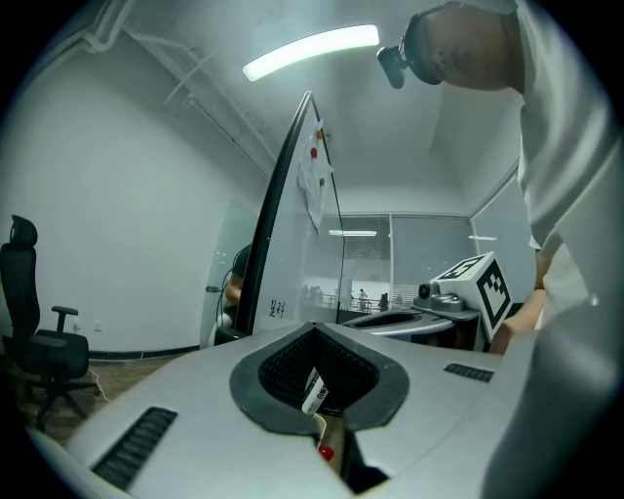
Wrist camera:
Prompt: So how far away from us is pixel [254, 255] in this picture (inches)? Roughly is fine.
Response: Somewhere near 7 in.

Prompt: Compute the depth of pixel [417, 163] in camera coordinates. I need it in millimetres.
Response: The camera is 1993 mm from pixel [417, 163].

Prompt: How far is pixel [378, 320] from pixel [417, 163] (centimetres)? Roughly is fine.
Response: Around 300 cm, point to point.

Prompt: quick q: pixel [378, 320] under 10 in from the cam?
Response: Yep.

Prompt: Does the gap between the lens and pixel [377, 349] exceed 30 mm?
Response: Yep.

